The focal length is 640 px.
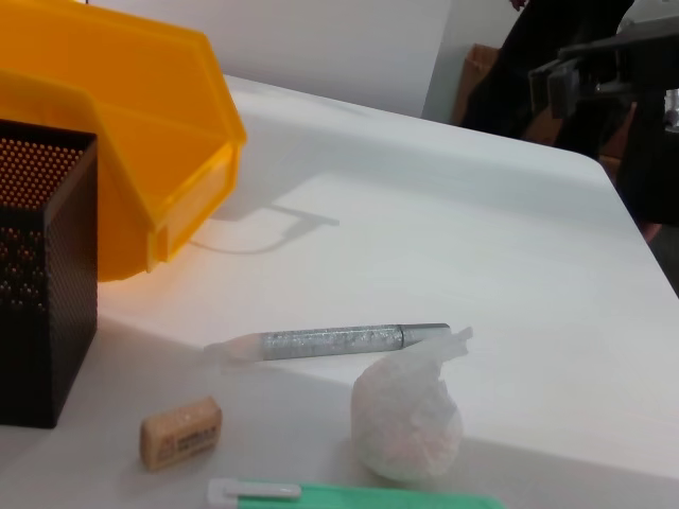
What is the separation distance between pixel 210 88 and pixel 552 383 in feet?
0.910

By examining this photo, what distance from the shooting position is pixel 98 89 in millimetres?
422

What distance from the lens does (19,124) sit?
0.281 metres

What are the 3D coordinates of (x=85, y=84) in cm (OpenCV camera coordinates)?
(-16.0, -11.2, 42.2)

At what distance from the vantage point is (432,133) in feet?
2.243

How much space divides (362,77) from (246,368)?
50.3cm

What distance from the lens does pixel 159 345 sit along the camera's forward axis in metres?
0.340

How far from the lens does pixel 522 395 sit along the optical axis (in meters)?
0.360

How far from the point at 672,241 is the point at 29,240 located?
241.8 cm

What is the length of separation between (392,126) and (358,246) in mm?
255

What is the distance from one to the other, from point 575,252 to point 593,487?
243 mm

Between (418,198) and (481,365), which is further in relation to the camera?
(418,198)

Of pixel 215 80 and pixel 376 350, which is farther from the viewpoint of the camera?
pixel 215 80

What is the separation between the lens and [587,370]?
390 millimetres

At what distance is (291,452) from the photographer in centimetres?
29.6

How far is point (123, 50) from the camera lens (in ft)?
1.341

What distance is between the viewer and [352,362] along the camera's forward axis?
35.5cm

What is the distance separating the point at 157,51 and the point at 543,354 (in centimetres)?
30.4

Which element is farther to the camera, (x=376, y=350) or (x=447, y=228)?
(x=447, y=228)

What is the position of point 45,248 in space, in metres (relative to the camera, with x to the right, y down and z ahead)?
(-0.103, -0.003, 0.234)

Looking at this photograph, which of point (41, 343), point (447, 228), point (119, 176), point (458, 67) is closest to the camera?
point (41, 343)

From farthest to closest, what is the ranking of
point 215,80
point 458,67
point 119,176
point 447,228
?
point 458,67
point 447,228
point 215,80
point 119,176

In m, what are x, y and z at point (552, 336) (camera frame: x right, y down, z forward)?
(0.140, 0.051, 0.414)
